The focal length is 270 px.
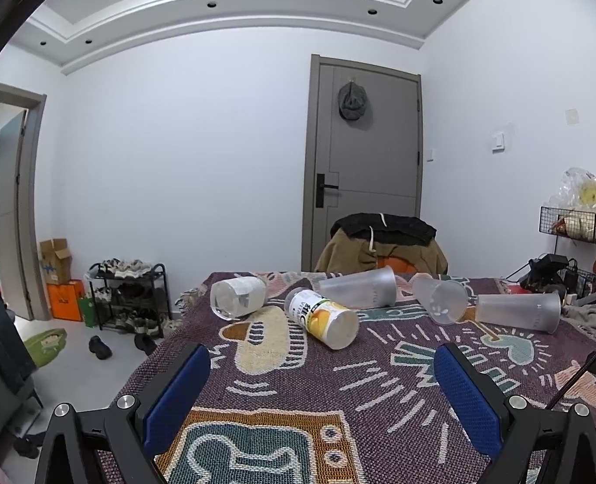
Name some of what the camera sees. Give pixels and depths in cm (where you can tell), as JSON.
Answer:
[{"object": "grey door", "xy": [362, 159], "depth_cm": 182.0}, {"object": "tall frosted cup", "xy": [519, 307], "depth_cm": 37.5}, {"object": "patterned tablecloth", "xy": [384, 399], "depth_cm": 25.1}, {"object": "small clear cup", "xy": [440, 299]}, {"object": "shoe rack", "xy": [131, 299], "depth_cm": 162.4}, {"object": "white-labelled cup", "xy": [236, 296], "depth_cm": 43.6}]

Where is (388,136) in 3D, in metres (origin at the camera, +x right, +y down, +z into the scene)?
(0.650, -0.794, 1.801)

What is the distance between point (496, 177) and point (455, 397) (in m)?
1.405

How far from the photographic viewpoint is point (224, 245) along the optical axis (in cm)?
184.3

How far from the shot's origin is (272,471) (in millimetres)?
159

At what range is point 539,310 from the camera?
1.115 ft

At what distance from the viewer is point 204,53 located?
1588 millimetres

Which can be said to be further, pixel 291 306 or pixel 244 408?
pixel 291 306

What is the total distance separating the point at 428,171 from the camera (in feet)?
5.745

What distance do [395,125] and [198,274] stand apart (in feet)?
5.994

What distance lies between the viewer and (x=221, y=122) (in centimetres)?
170.1

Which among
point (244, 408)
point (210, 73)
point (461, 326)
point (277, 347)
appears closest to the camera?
point (244, 408)

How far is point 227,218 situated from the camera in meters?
1.816

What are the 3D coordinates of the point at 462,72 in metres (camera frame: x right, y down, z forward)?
(0.985, -1.101, 1.203)

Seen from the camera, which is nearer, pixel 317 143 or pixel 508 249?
pixel 508 249

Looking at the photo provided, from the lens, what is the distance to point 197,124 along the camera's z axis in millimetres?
1687

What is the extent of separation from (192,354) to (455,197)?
1704mm

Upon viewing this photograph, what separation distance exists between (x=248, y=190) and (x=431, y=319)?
5.088 ft
